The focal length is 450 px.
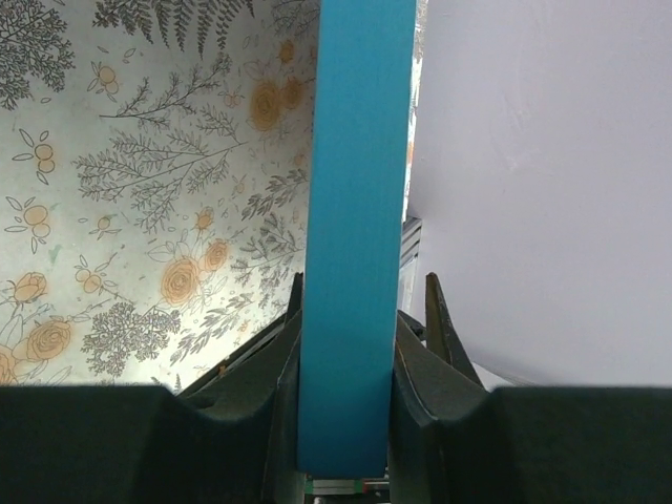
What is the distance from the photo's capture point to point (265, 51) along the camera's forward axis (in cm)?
39.4

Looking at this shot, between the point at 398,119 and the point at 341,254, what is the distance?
0.103ft

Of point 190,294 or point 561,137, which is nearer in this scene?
point 190,294

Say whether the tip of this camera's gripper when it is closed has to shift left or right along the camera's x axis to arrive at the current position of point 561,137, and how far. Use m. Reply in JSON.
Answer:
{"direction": "right", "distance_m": 0.349}

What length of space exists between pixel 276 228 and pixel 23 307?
0.794 ft

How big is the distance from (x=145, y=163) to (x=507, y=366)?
0.802 m

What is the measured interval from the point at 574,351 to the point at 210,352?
0.671 m

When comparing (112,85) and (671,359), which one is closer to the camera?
(112,85)

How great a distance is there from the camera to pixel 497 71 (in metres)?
0.703

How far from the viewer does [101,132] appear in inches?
11.35

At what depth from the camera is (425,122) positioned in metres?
0.796

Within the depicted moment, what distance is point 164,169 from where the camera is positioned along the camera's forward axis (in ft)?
1.102

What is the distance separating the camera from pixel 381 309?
0.329ft

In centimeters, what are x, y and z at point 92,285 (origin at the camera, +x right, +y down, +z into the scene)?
(-16.4, 2.2, 31.0)

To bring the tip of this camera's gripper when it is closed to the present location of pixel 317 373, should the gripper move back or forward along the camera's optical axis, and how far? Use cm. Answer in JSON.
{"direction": "back", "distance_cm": 4.7}

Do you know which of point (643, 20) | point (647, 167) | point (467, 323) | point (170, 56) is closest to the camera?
point (170, 56)

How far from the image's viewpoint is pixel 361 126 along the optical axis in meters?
0.096

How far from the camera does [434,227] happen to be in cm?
87.1

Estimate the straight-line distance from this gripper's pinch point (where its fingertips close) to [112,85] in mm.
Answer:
234

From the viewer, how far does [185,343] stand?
40.1 centimetres

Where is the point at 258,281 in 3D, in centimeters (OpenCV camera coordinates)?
(-7.9, 3.1, 47.1)

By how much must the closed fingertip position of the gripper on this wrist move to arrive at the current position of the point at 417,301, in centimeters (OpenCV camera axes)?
(16.8, 8.5, 80.1)

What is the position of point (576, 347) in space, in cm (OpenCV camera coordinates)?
(43.9, 17.3, 79.6)

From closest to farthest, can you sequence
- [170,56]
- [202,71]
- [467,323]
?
[170,56]
[202,71]
[467,323]

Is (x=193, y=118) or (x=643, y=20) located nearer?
(x=193, y=118)

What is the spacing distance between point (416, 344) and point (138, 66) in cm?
27.9

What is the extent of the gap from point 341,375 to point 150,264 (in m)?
0.284
